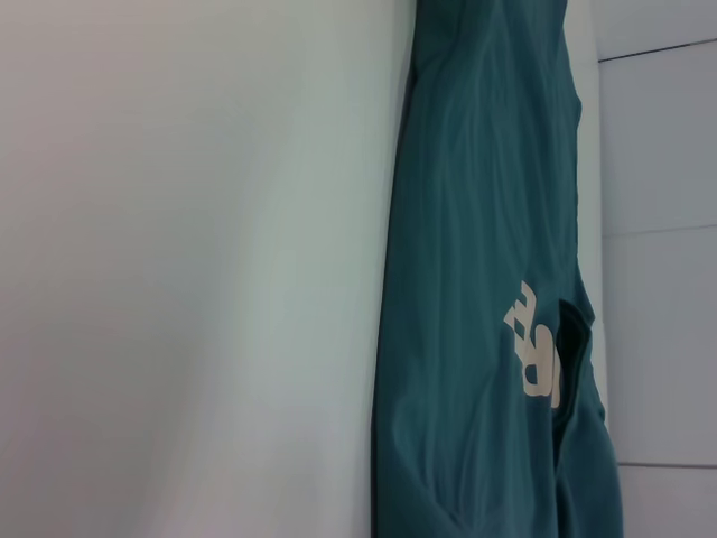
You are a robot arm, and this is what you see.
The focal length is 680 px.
1. Is the surface at column 337, row 216 or is the surface at column 255, row 163 the farther one from the camera?
surface at column 337, row 216
2. What's the range from the camera to the surface at column 371, row 482 (cm)?
20.9
3. Kindly provide the distance between the surface at column 371, row 482 and the surface at column 255, row 163. Report lengths in cm.
10.6
4. Which is further off, the surface at column 500, row 128 or the surface at column 299, row 509?
surface at column 500, row 128
5. Is the surface at column 642, row 443 more distant from the camera than 140 centimetres?
No
6. Tell me the distance between the camera and the surface at column 677, row 353. Report lengths in cm.
101.0
